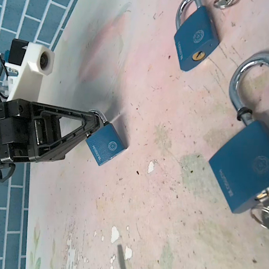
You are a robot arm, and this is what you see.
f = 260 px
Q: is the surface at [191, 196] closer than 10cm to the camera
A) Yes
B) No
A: B
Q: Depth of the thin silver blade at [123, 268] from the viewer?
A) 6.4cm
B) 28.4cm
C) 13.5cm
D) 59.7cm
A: B
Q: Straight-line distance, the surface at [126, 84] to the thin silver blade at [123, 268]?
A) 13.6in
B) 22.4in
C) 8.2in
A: C
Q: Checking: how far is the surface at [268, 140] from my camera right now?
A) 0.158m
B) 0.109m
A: A
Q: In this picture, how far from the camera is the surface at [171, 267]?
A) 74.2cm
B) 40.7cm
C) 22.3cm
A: C
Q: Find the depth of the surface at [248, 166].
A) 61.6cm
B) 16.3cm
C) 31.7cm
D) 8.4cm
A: B
